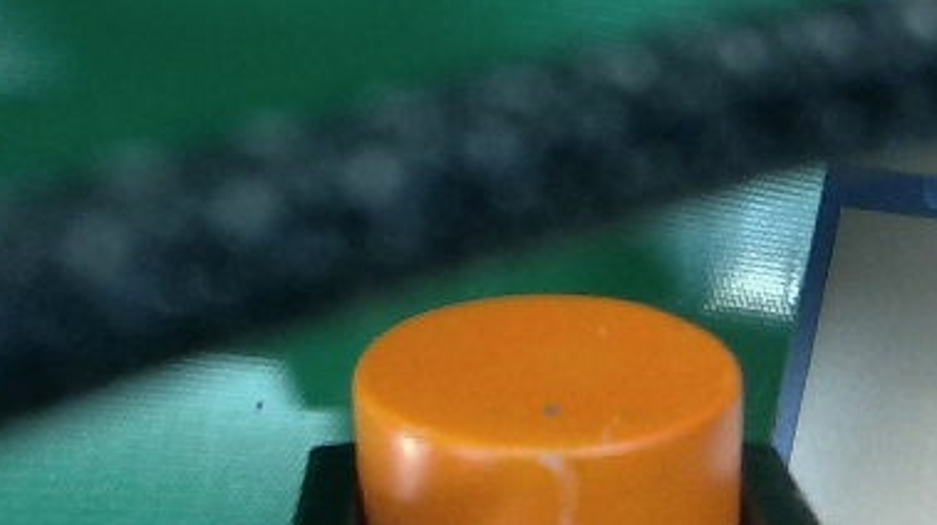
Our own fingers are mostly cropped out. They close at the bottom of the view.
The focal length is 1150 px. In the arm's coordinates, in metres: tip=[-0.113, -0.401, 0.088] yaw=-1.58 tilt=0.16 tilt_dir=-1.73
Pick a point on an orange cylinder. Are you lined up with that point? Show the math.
Orange cylinder: at (551, 439)
Where the gripper would land: (539, 510)
Offset right in the image ≈ -0.007 m
Offset up in the image ≈ 0.027 m
Image right, in the arm's axes = (cos(yaw), sin(yaw)) = (cos(-1.58), sin(-1.58)) = (-0.009, -1.000)
Image up, in the arm's axes = (-sin(yaw), cos(yaw)) = (1.000, -0.009)
Move = offset right * image right + offset up * image up = -0.007 * (-0.009, -1.000) + 0.027 * (1.000, -0.009) = (0.027, 0.007) m
New position = tip + move = (-0.113, -0.401) + (0.027, 0.007) = (-0.086, -0.394) m
Length of the move = sqrt(0.027^2 + 0.007^2) = 0.028 m
Lined up (within 0.02 m)? 0.028 >= 0.02, so no
